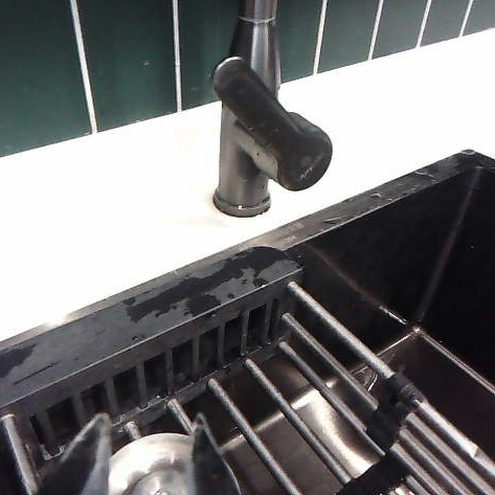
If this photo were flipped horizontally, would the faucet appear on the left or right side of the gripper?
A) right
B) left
B) left
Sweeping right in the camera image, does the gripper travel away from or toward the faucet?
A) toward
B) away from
A) toward
